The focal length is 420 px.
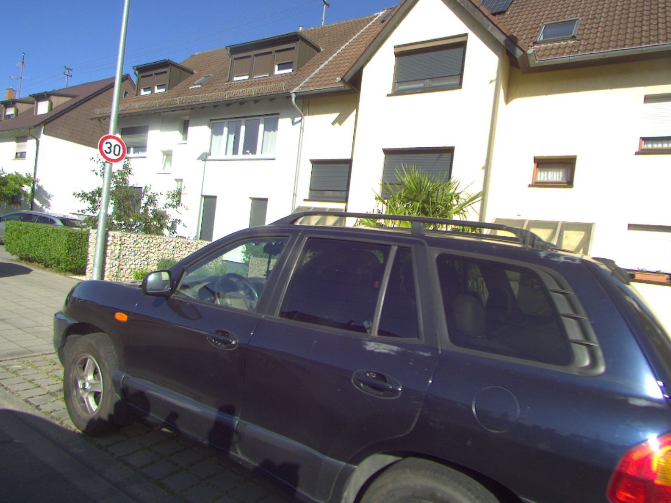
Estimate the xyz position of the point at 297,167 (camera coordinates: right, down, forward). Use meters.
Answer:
(-1.30, -2.75, 14.38)

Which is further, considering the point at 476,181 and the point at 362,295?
the point at 476,181

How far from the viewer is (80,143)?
26766 mm

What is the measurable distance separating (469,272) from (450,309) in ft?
0.70

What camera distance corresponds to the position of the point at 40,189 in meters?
25.2

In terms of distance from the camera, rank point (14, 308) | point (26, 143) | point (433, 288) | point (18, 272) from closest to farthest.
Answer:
point (433, 288), point (14, 308), point (18, 272), point (26, 143)

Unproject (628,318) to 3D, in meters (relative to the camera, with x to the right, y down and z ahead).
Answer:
(1.05, 0.23, 1.46)

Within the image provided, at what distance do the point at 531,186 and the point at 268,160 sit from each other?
8831 millimetres

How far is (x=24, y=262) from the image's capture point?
1238 cm

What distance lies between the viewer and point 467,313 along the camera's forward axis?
1.94m

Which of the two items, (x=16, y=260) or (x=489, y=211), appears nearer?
(x=489, y=211)

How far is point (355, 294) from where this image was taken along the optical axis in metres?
2.04

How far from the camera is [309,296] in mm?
2144

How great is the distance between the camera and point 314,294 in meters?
2.17

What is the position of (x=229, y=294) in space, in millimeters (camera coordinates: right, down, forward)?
(-760, 300, 3013)

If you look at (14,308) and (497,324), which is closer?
(497,324)

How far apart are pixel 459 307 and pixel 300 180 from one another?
12788 mm

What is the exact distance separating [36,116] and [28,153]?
290 cm

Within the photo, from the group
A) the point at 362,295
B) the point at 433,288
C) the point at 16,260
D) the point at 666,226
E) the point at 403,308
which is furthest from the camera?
the point at 16,260

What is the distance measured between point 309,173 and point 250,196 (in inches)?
105

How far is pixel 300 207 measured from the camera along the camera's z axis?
14.2m

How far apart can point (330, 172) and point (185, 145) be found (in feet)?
24.7

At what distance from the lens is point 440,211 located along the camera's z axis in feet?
23.3
